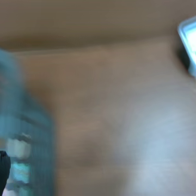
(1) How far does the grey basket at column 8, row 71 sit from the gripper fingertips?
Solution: 258 mm
